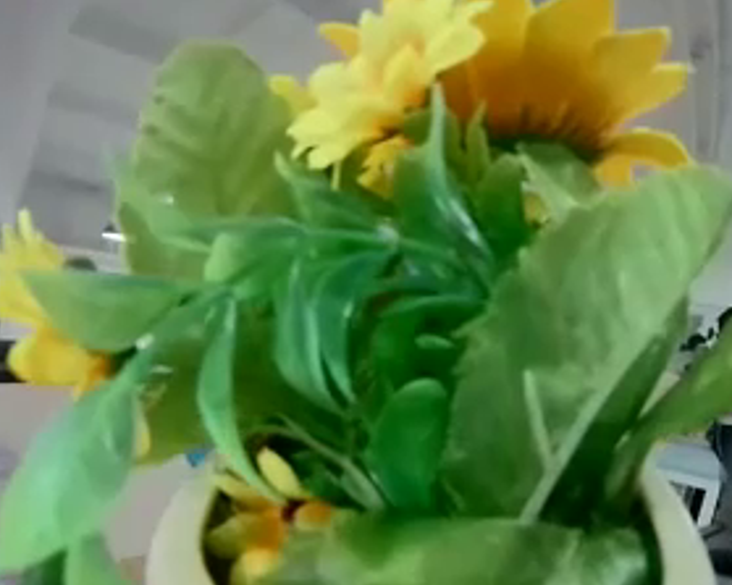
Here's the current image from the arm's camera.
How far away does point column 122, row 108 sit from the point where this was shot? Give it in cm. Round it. About 390 centimeters
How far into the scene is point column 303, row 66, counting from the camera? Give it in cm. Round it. About 354 centimeters
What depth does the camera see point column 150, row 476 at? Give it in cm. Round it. About 45 centimeters
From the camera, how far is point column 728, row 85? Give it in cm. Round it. About 204 centimeters
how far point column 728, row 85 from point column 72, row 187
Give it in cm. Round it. About 690 centimeters
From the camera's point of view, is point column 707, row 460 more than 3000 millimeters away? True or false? False
